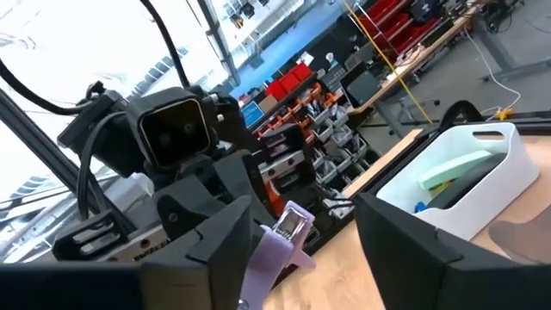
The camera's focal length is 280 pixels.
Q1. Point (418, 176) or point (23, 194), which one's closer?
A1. Point (418, 176)

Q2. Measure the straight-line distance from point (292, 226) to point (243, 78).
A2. Approximately 4.57 m

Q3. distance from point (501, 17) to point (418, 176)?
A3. Approximately 3.91 m

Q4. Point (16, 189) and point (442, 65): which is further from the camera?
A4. Point (442, 65)

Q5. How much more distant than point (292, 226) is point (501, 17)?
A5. Approximately 3.07 m

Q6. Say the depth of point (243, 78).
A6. Approximately 4.46 m

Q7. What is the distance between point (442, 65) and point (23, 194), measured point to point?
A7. Approximately 6.02 m

